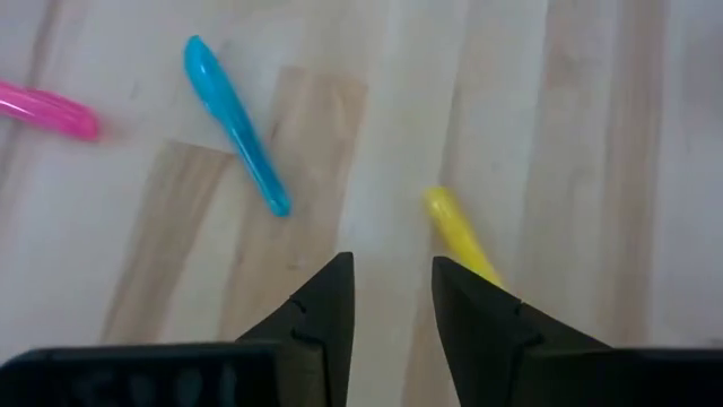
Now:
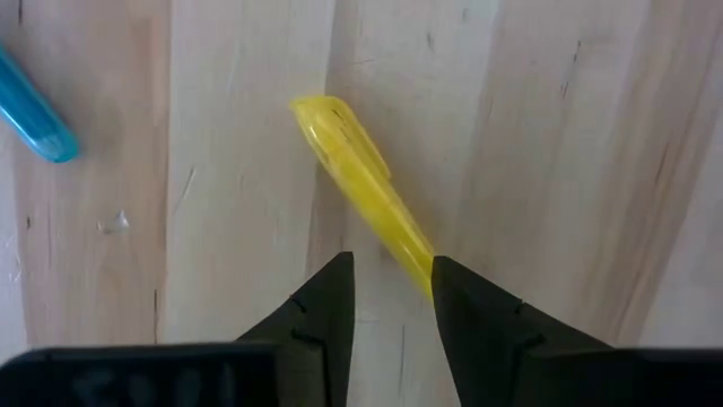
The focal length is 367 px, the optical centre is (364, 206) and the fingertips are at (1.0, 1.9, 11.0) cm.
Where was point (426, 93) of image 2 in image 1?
[494, 191]
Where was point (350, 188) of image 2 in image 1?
[456, 243]
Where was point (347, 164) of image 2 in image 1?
[454, 228]
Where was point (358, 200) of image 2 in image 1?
[461, 253]
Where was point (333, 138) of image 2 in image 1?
[448, 213]
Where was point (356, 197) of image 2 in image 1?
[459, 249]
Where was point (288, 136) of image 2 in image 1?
[415, 215]
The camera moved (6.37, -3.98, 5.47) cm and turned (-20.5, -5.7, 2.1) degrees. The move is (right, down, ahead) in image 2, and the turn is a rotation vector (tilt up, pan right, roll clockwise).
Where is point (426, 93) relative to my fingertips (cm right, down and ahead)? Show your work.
Same point in image 1: (494, 191)
Lens distortion: small
Corrected for the turn = (494, 191) rotated by (20.5, 5.7, -2.1) degrees = (548, 41)
Shift in x = 548 - 426 = 122 px
Pixels from centre = 548 - 364 = 184 px
Depth = (focal length * move right - pixels from centre * move ahead) / shift = (367 * 6.37 - 184 * 5.47) / 122 = (2337.79 - 1006.48) / 122 = 1331.31 / 122 = 10.9 cm
Right of the camera = (x - centre x) * depth / focal length = (426 - 364) * 10.9 / 367 = 1.8 cm
Down from the camera = (y - centre y) * depth / focal length = (93 - 206) * 10.9 / 367 = -3.4 cm
Offset = (right, down, depth) - fingertips = (1.8, -3.4, 10.9) - (1.0, 1.9, 11.0) = (0.8, -5.3, -0.1) cm
Between the fingers? no
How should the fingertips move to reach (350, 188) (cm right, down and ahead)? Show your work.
Same point in image 1: (456, 243)
Lens distortion: small
Corrected for the turn = (456, 243) rotated by (20.5, 5.7, -2.1) degrees = (499, 104)
Shift in x = 499 - 350 = 149 px
Pixels from centre = 499 - 364 = 135 px
Depth = (focal length * move right - pixels from centre * move ahead) / shift = (367 * 6.37 - 135 * 5.47) / 149 = (2337.79 - 738.45) / 149 = 1599.34 / 149 = 10.7 cm
Right of the camera = (x - centre x) * depth / focal length = (350 - 364) * 10.7 / 367 = -0.4 cm
Down from the camera = (y - centre y) * depth / focal length = (188 - 206) * 10.7 / 367 = -0.5 cm
Offset = (right, down, depth) - fingertips = (-0.4, -0.5, 10.7) - (1.0, 1.9, 11.0) = (-1.4, -2.4, -0.3) cm
Between the fingers? no
